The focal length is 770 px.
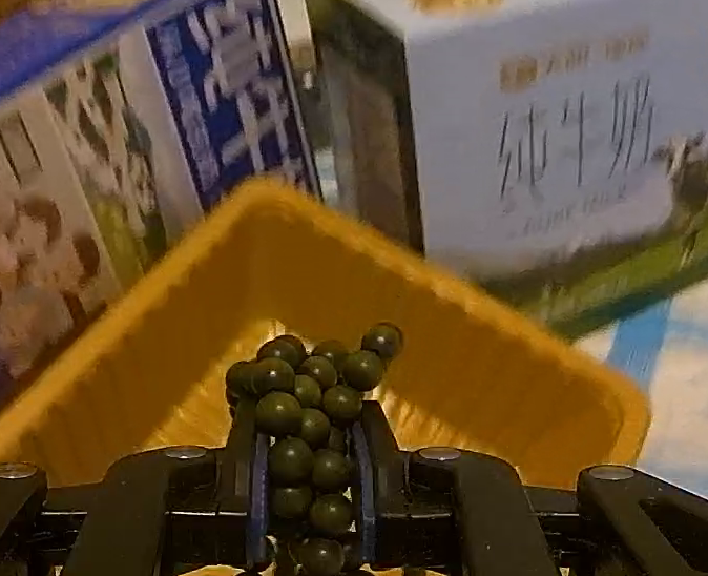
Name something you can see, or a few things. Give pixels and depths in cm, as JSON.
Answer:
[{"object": "yellow tray", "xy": [299, 261], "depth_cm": 35.8}]

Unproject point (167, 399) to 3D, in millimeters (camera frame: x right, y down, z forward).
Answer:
(-81, 50, 335)

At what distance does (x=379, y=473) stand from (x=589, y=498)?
30 mm

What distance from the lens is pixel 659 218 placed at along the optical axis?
397mm

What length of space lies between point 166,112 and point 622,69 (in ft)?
0.680

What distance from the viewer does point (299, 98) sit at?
0.416 m

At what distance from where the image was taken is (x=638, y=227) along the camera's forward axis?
39.4cm

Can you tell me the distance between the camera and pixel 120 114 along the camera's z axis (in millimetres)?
310

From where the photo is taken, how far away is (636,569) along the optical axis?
0.238 feet

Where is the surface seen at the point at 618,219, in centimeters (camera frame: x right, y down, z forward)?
(13.6, -3.4, 38.6)

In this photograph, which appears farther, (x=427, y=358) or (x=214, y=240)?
(x=427, y=358)

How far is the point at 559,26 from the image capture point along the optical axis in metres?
0.310

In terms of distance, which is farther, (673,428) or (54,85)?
(673,428)

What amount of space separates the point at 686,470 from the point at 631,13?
0.700 feet

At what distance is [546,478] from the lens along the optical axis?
0.343 meters

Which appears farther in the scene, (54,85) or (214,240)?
(214,240)

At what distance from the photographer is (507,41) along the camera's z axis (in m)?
0.304

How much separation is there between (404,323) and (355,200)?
9.5 centimetres
